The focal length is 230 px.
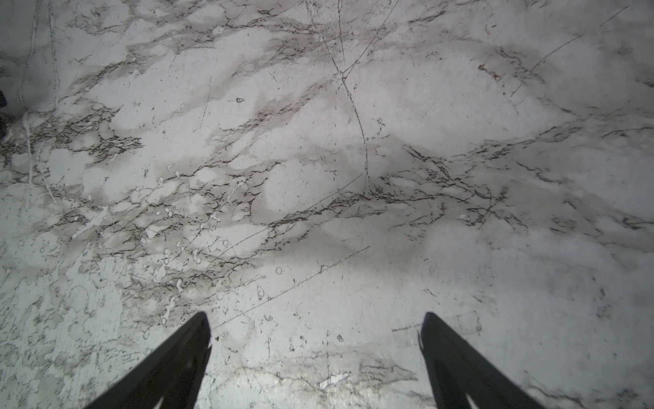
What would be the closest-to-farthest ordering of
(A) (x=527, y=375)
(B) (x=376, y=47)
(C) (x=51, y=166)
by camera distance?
(A) (x=527, y=375), (B) (x=376, y=47), (C) (x=51, y=166)

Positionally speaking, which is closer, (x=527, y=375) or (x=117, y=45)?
(x=527, y=375)

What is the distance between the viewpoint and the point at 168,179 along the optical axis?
0.222 m

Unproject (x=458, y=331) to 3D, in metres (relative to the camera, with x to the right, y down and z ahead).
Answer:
(0.097, 0.087, 0.156)

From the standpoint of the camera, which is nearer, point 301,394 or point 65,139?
point 301,394

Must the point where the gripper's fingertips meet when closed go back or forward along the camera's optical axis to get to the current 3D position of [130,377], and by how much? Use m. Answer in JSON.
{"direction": "back", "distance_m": 0.031}

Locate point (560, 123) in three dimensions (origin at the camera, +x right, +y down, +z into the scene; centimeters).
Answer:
(17.7, -4.9, 16.6)

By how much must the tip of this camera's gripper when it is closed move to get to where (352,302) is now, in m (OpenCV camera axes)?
(0.028, 0.024, 0.078)

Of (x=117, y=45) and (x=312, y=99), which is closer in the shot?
(x=312, y=99)

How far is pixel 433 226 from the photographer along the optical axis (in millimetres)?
170

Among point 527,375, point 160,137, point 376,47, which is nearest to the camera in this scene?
point 527,375

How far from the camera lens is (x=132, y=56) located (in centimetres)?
26.0

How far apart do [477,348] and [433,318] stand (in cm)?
10.5

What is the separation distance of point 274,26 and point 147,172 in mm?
186

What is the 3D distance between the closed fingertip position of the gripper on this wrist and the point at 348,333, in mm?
91

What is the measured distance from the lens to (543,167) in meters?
0.163

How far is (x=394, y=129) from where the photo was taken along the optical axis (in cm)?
18.8

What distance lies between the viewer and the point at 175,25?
256mm

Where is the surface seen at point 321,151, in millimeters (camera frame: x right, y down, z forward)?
(3, -36, 197)

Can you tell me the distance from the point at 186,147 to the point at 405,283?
0.741ft

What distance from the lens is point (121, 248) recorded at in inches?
8.64

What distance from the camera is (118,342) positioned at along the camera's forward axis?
204mm

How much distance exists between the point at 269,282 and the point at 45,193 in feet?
0.902

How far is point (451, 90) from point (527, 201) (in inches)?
3.77

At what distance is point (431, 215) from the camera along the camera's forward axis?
0.564 ft

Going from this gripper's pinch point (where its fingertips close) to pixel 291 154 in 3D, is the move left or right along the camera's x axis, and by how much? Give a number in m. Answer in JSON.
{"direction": "left", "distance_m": 0.022}

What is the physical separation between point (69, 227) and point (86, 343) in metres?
0.109
